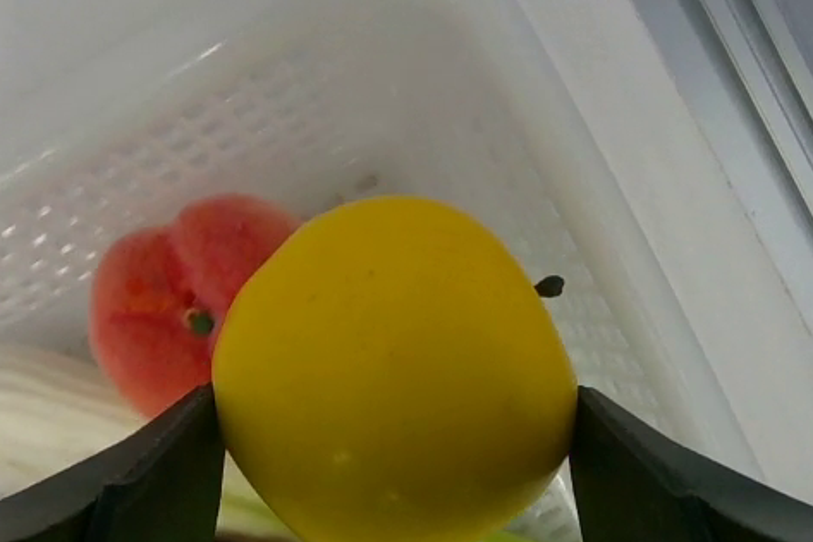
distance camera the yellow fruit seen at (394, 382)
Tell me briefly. The yellow fruit seen at (394, 382) lies at roughly 11.9 cm from the camera.
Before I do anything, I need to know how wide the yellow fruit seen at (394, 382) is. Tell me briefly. The yellow fruit seen at (394, 382) is roughly 6.6 cm across.
